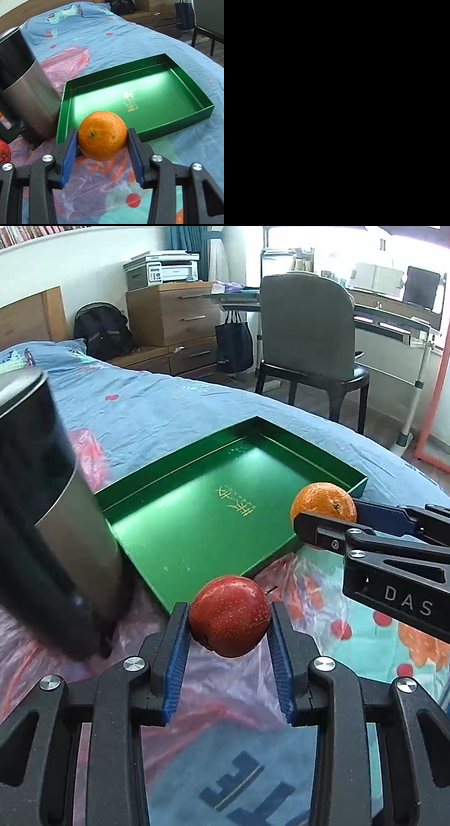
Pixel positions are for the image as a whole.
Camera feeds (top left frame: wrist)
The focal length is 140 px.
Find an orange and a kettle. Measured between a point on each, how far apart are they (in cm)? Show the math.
Orange: pixel (102, 135), depth ≈ 10.4 cm
Kettle: pixel (31, 88), depth ≈ 23.0 cm
Offset in the image plane ≈ 13.6 cm
Depth offset = 23.0 - 10.4 = 12.6 cm
Distance = sqrt(offset in the image plane^2 + depth offset^2) = sqrt(13.6^2 + 12.6^2) = 18.5 cm
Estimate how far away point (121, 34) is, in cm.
66.2
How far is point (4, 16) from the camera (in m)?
1.282
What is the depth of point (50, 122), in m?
0.281
